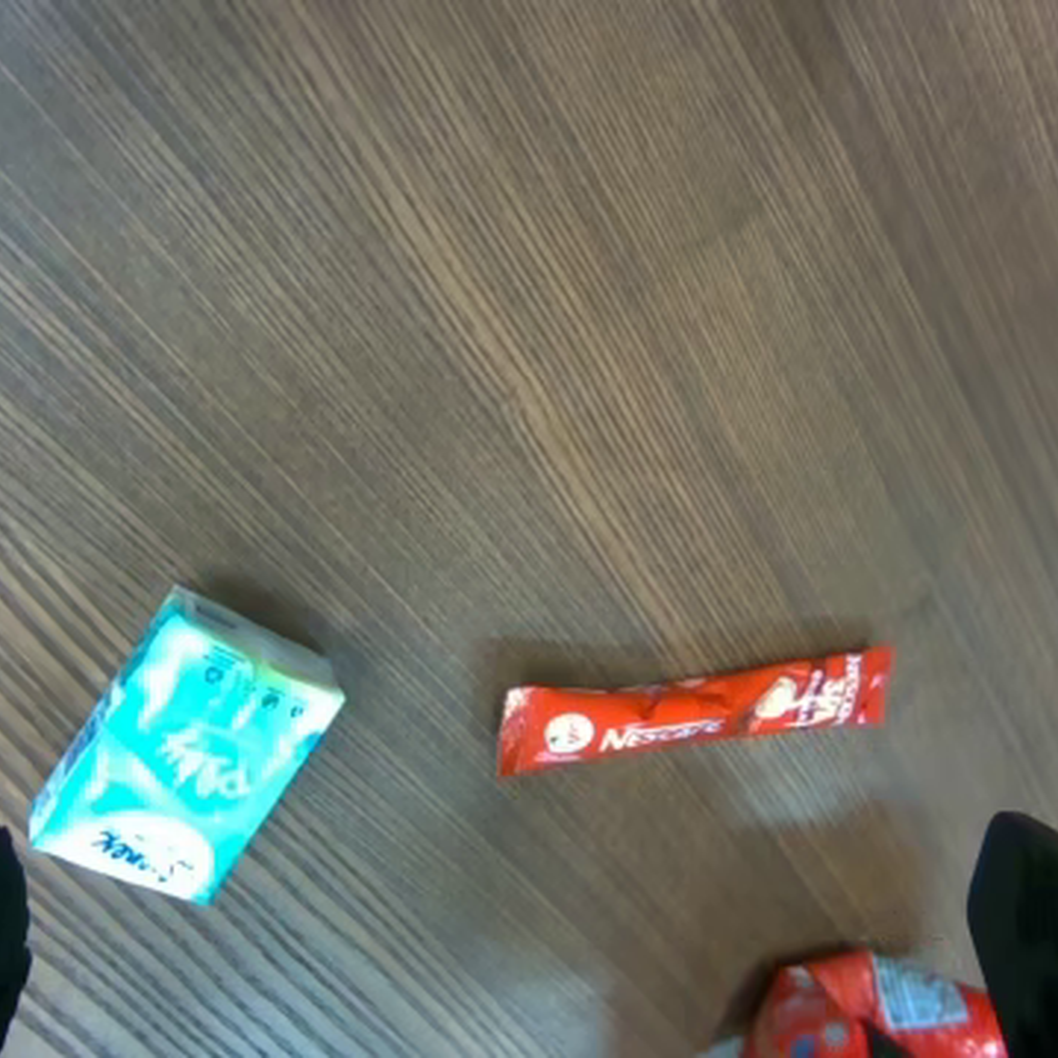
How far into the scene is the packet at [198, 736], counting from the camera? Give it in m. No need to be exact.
Roughly 0.24 meters.
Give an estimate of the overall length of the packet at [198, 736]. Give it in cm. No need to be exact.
7 centimeters.
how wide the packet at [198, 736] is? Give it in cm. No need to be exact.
It's about 5 centimeters across.
